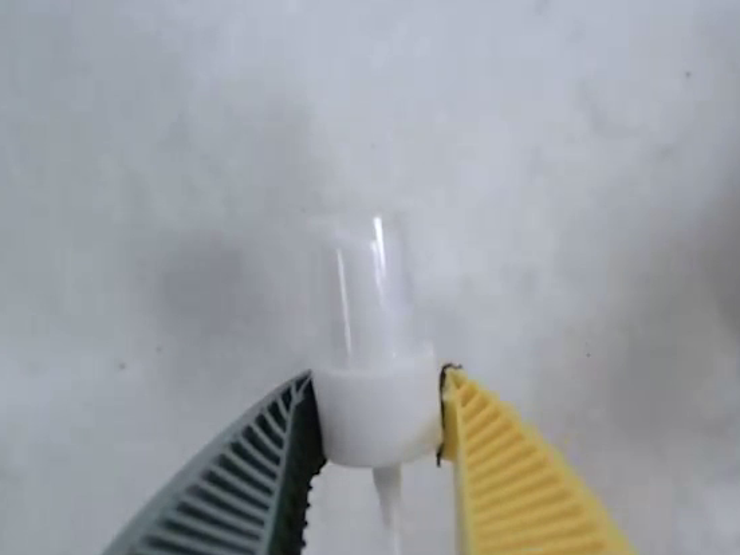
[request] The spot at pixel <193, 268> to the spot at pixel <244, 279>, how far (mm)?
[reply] The vector from the spot at pixel <193, 268> to the spot at pixel <244, 279> has a length of 12 mm.
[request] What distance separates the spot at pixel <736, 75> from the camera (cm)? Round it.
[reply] Measured from the camera, the spot at pixel <736, 75> is 15 cm away.
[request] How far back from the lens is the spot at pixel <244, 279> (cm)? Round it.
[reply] Relative to the camera, the spot at pixel <244, 279> sits at a depth of 14 cm.
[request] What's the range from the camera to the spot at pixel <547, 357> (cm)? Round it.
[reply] Seen from the camera, the spot at pixel <547, 357> lies at a depth of 15 cm.
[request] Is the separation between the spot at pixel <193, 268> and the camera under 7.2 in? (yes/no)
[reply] Yes.
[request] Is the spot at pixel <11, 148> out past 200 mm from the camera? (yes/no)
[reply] No.
